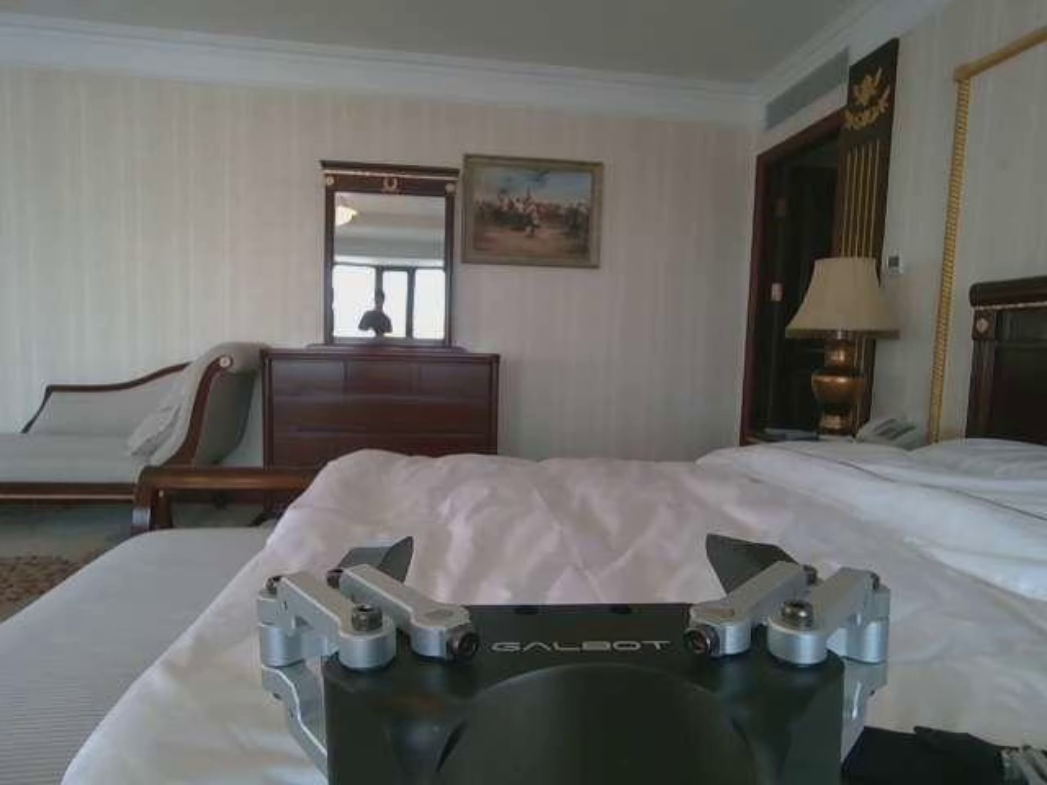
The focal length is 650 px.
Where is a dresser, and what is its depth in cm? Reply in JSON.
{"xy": [336, 401], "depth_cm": 316.7}
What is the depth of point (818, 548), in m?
1.042
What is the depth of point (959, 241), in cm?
236.4
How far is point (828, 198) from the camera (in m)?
3.556
